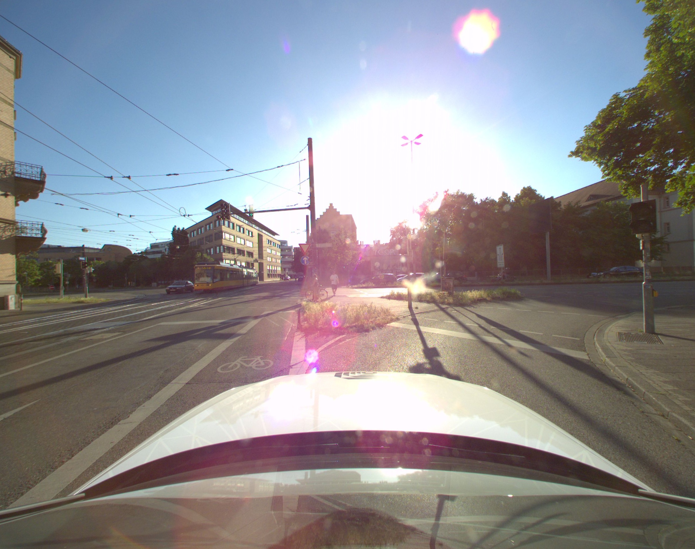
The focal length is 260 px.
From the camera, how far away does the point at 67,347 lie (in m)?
6.08

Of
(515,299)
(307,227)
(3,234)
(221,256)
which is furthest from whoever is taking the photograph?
(221,256)

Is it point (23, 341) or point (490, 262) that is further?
point (490, 262)

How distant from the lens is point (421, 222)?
216 ft

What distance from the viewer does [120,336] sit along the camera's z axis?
702 centimetres

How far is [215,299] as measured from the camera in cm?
1942

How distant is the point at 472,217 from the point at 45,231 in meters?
54.3

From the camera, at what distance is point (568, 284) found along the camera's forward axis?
70.0 feet

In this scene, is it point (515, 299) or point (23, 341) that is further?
point (515, 299)

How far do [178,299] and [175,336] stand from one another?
1580 centimetres

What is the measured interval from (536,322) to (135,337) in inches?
445

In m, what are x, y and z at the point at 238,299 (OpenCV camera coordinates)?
(-7.93, 1.82, 18.07)

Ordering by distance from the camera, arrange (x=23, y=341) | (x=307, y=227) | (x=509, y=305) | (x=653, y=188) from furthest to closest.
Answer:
(x=307, y=227), (x=509, y=305), (x=653, y=188), (x=23, y=341)

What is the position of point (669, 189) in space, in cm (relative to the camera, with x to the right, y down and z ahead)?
(1359, -353, 1113)

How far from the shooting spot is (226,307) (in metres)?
13.2

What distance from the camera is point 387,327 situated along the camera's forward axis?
23.7 ft

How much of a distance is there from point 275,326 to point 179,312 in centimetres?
660

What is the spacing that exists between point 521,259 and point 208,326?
160 feet

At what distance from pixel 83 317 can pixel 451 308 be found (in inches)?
632

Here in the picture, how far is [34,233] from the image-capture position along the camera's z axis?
16052mm

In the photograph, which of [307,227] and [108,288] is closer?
[307,227]

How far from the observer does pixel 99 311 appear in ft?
43.6

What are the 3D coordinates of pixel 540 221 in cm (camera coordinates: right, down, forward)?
(1688, -453, 2334)
